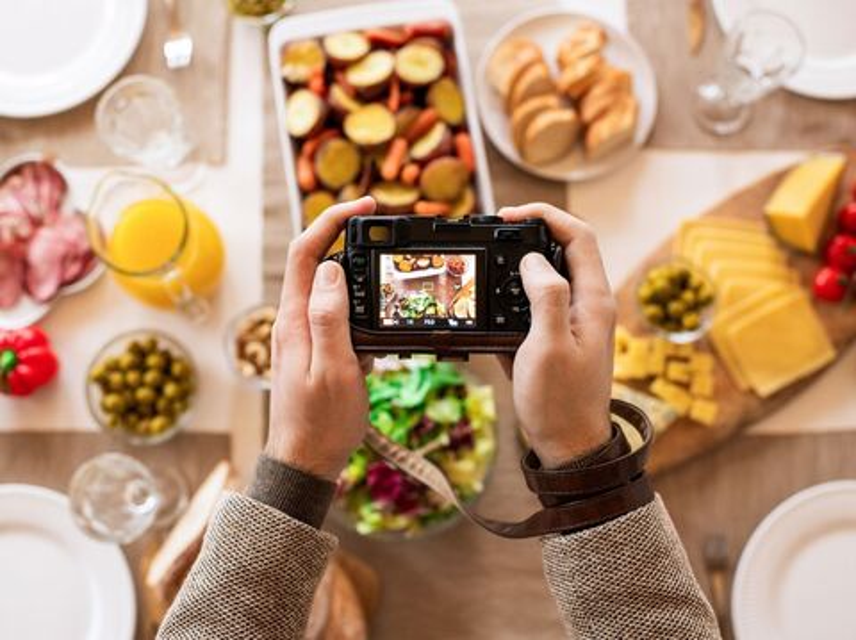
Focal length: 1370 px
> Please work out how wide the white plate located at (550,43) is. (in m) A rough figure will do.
0.20m
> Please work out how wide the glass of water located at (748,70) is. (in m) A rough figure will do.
0.07m
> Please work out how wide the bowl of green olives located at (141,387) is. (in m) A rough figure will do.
0.12m
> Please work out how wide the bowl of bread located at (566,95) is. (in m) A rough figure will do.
0.20m
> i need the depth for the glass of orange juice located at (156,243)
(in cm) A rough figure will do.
143cm
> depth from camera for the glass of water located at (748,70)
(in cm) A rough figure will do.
149cm
